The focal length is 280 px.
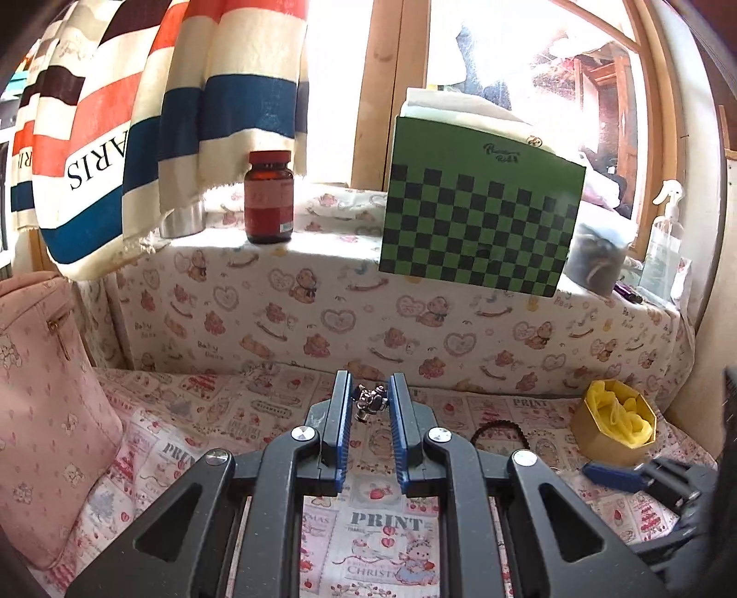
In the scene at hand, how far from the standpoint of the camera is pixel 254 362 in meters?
0.332

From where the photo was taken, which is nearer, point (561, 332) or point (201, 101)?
point (201, 101)

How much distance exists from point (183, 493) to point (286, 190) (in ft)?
0.922

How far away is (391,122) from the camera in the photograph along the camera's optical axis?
33.0 cm

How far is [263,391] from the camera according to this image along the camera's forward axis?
0.283 meters

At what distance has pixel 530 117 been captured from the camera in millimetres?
552

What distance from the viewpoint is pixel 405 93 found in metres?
0.313

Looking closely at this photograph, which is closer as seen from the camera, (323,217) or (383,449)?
(383,449)

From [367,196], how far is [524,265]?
22.0 cm

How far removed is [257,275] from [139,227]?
135 millimetres

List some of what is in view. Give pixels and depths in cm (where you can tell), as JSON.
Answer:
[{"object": "brown bottle", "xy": [270, 198], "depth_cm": 26.3}, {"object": "green checkered box", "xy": [479, 221], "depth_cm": 20.8}, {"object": "gold box", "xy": [615, 421]}, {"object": "striped towel", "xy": [184, 115], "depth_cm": 16.4}, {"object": "pink bag", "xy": [42, 391]}, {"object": "small silver charm", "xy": [369, 399], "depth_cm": 11.9}]

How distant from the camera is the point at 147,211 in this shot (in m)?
0.187

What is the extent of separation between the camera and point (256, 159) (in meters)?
0.248

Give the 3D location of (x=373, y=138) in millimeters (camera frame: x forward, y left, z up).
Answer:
(342, -10, 234)

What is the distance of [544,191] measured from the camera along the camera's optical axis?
0.613 ft

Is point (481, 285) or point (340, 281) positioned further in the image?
point (340, 281)

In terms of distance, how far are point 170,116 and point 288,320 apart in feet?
0.799

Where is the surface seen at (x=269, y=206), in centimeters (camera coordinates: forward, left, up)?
(26.7, 10.1, 10.4)
